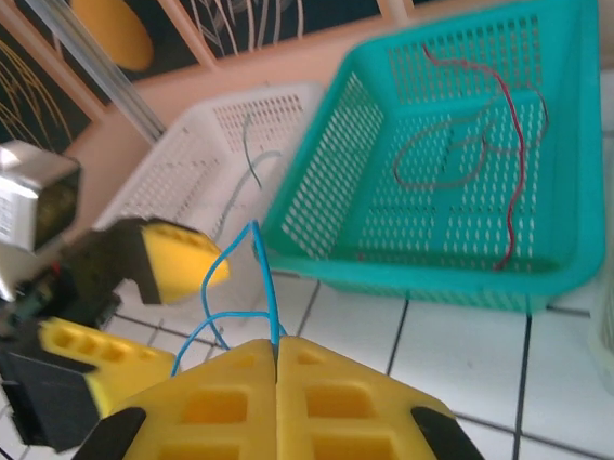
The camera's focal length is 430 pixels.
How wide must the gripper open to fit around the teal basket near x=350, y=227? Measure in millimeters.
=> 260
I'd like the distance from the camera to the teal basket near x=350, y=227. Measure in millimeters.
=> 486
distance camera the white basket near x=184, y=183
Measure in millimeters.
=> 675
